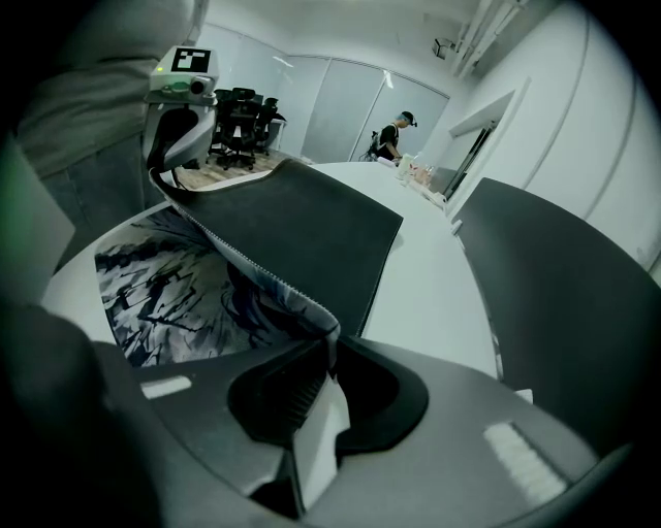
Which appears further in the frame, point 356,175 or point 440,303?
point 356,175

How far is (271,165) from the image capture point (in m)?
2.52

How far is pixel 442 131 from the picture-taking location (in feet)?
6.34

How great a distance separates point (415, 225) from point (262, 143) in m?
4.38

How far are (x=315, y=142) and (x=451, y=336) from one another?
3927 millimetres

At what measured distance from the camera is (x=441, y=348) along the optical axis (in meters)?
0.14

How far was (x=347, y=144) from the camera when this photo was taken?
9.121ft

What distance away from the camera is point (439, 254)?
12.67 inches

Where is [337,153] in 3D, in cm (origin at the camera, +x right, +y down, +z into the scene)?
(8.5, -224.8, 295.1)

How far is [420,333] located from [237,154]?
3.14 m

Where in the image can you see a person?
[392,134]

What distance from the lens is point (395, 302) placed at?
6.85 inches

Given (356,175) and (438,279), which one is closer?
(438,279)

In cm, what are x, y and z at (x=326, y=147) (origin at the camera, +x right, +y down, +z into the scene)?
(-13.7, -239.9, 296.4)

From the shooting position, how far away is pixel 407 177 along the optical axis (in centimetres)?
86.7

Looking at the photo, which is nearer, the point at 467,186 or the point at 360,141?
the point at 467,186

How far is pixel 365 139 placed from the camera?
8.547 ft

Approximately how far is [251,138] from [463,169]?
9.098ft
